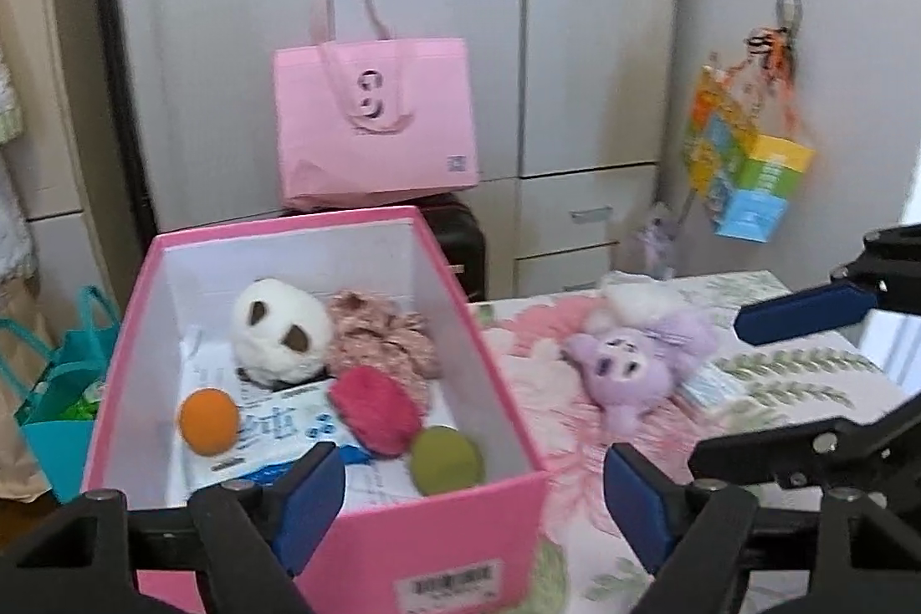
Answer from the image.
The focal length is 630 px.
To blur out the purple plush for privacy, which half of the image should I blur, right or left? right
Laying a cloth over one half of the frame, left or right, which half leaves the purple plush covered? right
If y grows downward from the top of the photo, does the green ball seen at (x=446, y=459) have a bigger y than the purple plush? yes
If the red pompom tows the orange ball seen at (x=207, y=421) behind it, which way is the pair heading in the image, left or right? right
